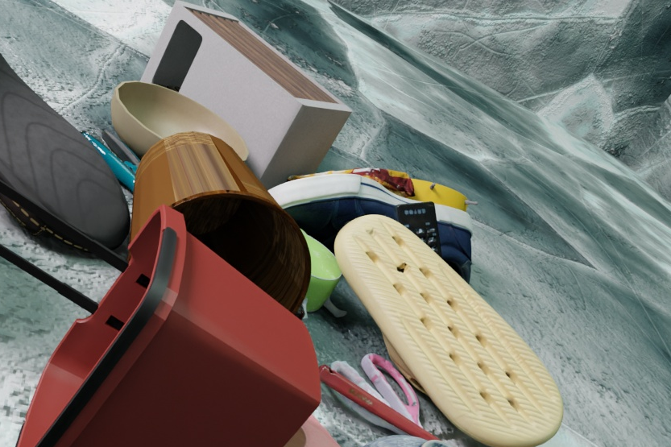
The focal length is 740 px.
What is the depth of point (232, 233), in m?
0.523
